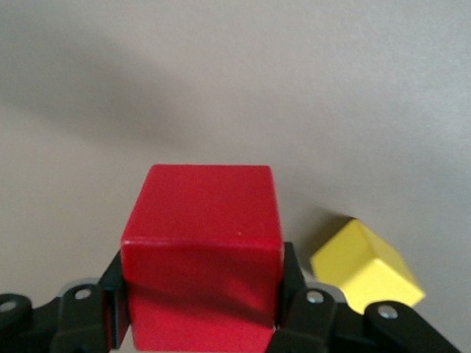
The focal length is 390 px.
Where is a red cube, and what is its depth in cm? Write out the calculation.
Pixel: (201, 258)
Opposite edges: (121, 259), (282, 259)
Size in the image = 282 - 121 = 161 px
True size ≈ 4.9 cm
Distance = focal length * true size / size in the image = 390 * 4.9 / 161 = 11.9 cm
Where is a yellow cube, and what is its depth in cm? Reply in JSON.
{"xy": [368, 266], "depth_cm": 25.6}
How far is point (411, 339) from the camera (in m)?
0.095
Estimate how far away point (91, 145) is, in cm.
28.5
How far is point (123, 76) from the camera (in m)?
0.269
